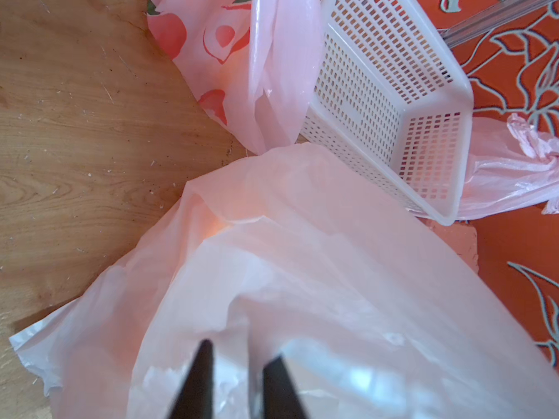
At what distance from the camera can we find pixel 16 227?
0.712 ft

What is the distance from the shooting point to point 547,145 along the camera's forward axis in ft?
1.654

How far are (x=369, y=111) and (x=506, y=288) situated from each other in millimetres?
526

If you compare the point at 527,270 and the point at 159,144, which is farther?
the point at 527,270

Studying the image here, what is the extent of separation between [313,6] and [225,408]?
0.842ft

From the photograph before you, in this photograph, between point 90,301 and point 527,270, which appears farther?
point 527,270

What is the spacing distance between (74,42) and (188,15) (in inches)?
4.74

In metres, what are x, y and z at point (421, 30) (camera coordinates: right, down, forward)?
(0.217, -0.263, 0.463)

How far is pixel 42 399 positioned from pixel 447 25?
990 mm

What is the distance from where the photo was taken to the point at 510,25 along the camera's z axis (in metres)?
0.694

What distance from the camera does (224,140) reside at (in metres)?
0.349

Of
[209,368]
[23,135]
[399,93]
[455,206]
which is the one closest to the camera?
[209,368]

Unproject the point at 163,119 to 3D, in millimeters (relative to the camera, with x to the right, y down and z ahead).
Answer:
(-133, -97, 300)

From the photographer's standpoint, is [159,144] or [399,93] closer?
[159,144]

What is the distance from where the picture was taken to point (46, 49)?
0.230 metres

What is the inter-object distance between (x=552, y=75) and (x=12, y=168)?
0.930 m

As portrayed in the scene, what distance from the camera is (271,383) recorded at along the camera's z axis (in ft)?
0.252

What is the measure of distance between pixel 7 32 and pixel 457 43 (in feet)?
3.018

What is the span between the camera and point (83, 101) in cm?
25.0

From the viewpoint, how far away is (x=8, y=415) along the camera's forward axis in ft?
0.703

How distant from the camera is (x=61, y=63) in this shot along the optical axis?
9.35 inches

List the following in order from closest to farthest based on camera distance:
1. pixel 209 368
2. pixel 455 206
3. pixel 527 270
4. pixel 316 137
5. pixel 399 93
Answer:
pixel 209 368
pixel 316 137
pixel 455 206
pixel 399 93
pixel 527 270

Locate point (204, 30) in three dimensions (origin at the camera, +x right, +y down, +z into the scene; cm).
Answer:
(-7.2, -15.8, 24.9)
